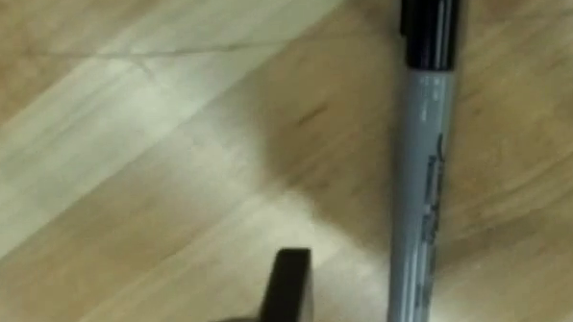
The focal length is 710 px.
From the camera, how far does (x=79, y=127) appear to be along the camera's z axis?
202 mm

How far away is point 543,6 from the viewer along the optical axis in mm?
176

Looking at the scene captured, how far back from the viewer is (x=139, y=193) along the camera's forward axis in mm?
204

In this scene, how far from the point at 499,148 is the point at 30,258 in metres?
0.137

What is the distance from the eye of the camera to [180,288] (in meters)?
0.210

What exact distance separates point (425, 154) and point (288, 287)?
6.3 cm

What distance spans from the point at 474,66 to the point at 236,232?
0.080m

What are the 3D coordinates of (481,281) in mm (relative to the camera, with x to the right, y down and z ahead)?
(56, 35, 197)

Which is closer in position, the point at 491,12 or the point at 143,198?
the point at 491,12

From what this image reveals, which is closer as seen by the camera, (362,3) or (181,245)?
(362,3)

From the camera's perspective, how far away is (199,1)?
0.189 m

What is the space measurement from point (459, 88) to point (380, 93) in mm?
21

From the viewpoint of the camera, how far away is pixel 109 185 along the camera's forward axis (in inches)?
8.06

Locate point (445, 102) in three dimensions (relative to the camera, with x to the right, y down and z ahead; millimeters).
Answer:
(40, -15, 176)

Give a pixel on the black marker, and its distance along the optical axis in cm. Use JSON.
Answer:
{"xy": [424, 192], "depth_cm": 18.2}

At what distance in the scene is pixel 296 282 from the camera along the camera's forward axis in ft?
0.449

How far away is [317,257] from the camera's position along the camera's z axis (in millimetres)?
202
